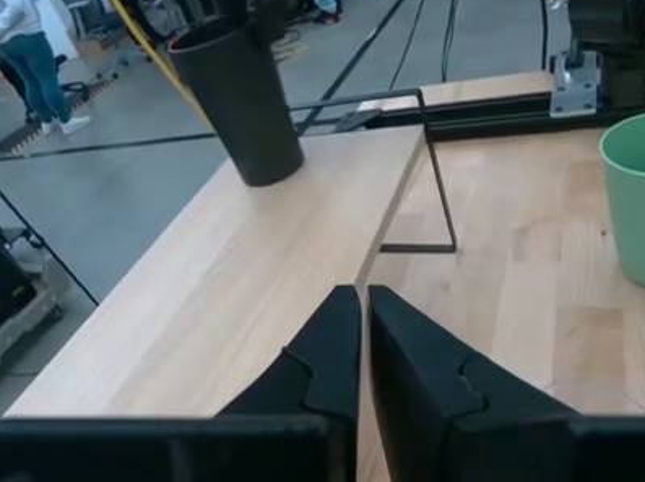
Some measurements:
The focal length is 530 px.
[request] Would the gripper have to move left or right to meet the black tumbler seen at [242, 99]? Reply in plain English.
[reply] Left, I think.
[request] How far ahead of your fingertips is the black tumbler seen at [242, 99], counting only the way the gripper faces? Report lengths in inches. Reply in plain English.
[reply] Looks like 12.5 inches.
